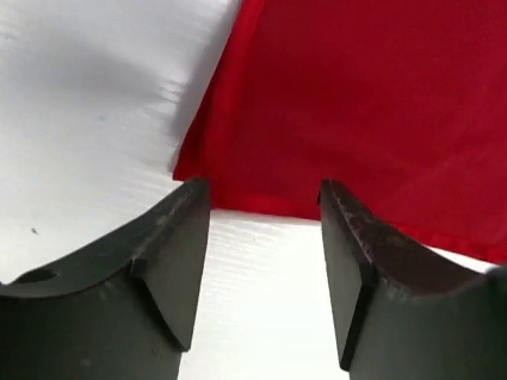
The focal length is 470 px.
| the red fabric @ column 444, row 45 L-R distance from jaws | right by 79 mm |
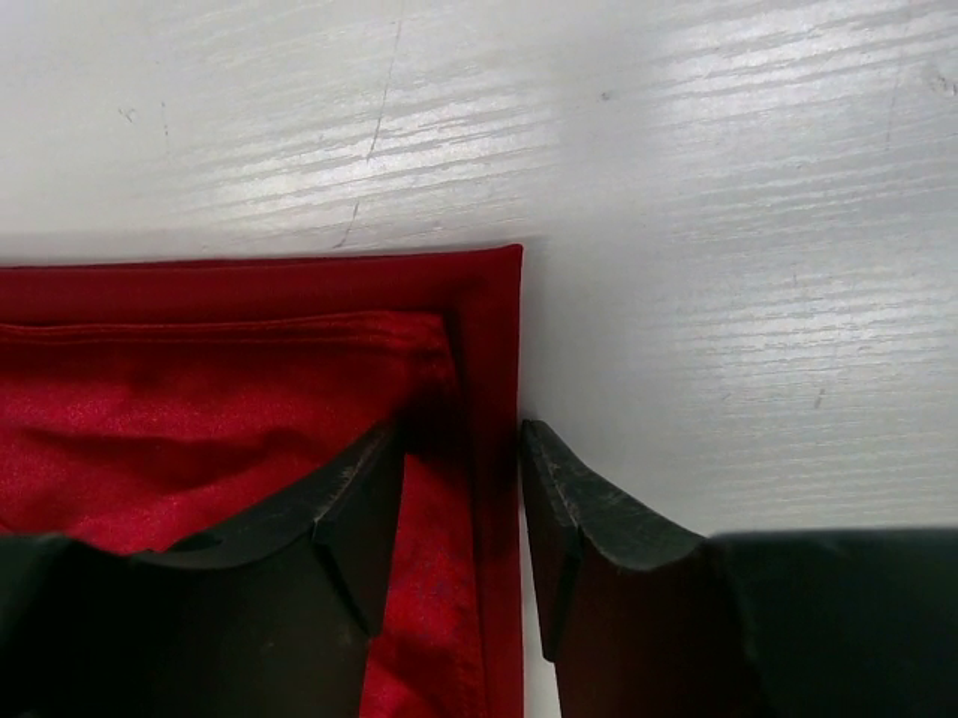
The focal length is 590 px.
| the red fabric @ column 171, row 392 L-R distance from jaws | left by 79 mm |
